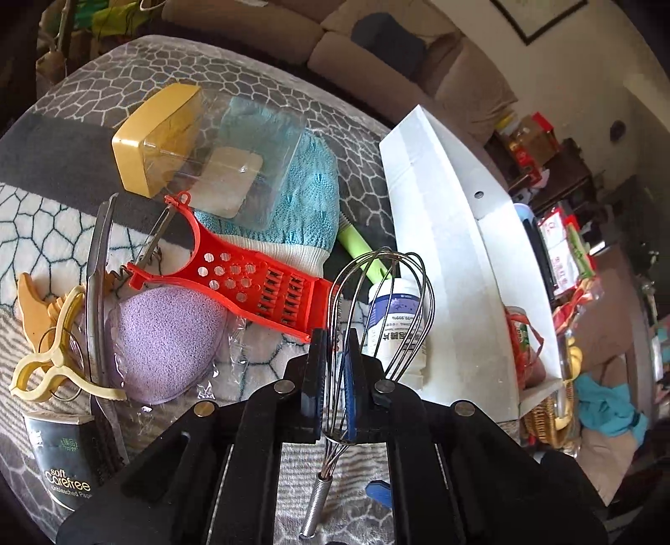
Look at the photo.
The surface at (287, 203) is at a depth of 21.4 centimetres.
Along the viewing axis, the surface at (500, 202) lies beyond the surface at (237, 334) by 30.1 centimetres.
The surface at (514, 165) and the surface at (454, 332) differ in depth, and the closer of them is the surface at (454, 332).
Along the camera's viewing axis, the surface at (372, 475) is 16.3 centimetres out.
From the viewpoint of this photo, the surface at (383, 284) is 21.7 centimetres away.
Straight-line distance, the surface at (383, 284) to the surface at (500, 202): 43.3 centimetres.
